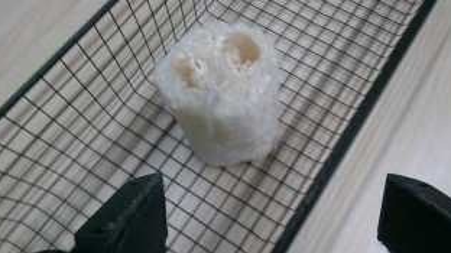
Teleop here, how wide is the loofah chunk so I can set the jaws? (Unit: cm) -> 5.7 centimetres
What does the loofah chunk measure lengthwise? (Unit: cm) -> 8.3 centimetres
